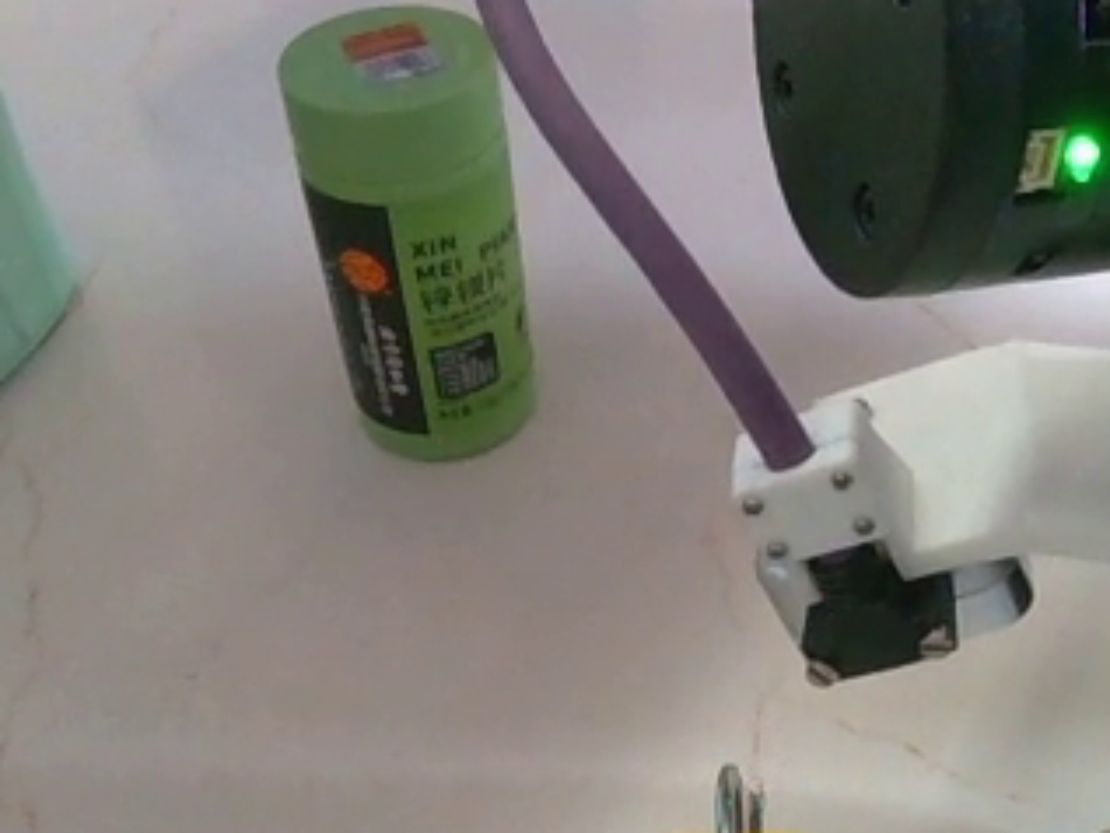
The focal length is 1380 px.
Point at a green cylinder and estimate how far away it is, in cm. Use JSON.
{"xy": [421, 229], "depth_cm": 31.6}
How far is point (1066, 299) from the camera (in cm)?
41.7
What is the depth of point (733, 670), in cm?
31.7
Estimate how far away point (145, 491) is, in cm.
35.8
